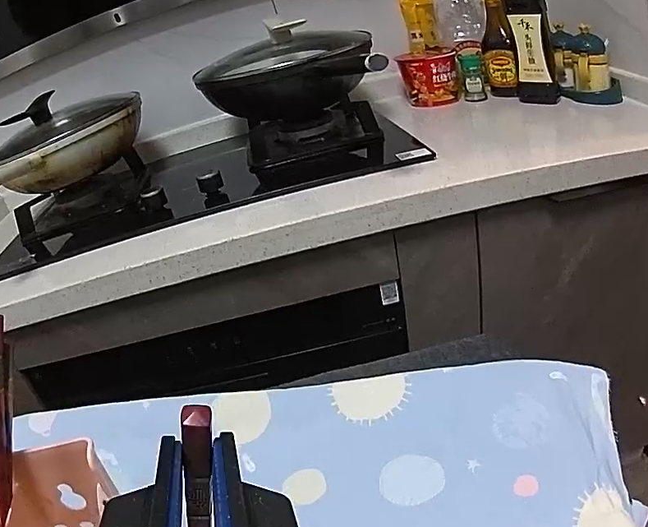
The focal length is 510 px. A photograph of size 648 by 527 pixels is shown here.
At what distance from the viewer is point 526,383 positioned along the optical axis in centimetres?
39.8

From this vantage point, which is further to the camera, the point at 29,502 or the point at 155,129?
the point at 155,129

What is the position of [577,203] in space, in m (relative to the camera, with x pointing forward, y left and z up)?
(0.680, -0.377, 0.095)

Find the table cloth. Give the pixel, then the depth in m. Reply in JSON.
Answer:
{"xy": [442, 481], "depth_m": 0.336}

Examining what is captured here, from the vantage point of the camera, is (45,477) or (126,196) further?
(126,196)

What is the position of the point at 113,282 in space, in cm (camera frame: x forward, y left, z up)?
(62.0, 27.0, -2.2)

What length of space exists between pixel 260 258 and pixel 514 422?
0.377 m

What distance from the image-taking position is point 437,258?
2.265 feet

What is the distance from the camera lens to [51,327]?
642 millimetres

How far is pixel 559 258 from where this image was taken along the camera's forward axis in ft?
2.350

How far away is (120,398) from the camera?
72.4 centimetres

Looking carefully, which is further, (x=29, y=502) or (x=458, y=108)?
(x=458, y=108)

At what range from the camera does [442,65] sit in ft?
3.162

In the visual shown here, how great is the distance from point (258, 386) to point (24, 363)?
365mm

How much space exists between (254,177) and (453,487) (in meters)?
0.593

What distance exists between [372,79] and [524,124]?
43.3 cm

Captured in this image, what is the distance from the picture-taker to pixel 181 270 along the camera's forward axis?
2.060 ft

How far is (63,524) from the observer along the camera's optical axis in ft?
0.824

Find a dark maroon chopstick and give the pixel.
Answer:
(197, 515)
